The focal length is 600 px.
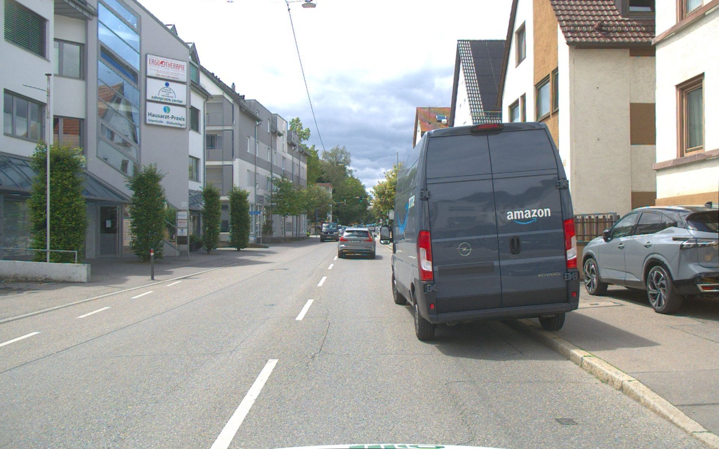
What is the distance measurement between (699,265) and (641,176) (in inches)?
502

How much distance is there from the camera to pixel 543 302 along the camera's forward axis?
748 cm

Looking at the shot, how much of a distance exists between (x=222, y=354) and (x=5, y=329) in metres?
4.72

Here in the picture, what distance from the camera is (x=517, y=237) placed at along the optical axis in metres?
7.42

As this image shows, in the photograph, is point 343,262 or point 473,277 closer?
point 473,277

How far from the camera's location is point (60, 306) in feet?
40.8

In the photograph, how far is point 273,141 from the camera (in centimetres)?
6415

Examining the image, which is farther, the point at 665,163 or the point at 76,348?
the point at 665,163

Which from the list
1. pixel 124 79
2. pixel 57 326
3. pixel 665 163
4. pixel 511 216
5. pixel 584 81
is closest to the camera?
pixel 511 216

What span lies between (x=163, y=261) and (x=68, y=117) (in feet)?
24.0

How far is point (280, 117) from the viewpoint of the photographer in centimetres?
6694

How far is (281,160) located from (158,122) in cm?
3916

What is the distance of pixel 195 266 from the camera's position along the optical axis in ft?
81.5

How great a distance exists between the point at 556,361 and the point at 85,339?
663 cm

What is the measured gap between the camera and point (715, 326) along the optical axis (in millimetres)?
8064

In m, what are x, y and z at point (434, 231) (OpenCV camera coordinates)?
(0.86, 0.13, 7.44)

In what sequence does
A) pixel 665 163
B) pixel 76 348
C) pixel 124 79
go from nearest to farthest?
1. pixel 76 348
2. pixel 665 163
3. pixel 124 79

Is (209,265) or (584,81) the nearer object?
(584,81)

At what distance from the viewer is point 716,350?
6716 millimetres

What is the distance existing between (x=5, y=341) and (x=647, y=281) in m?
9.93

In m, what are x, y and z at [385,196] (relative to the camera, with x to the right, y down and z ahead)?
(2.48, -2.91, 75.32)

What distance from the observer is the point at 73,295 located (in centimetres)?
1432

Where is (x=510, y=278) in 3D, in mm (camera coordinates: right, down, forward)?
(1785, 675, 7424)
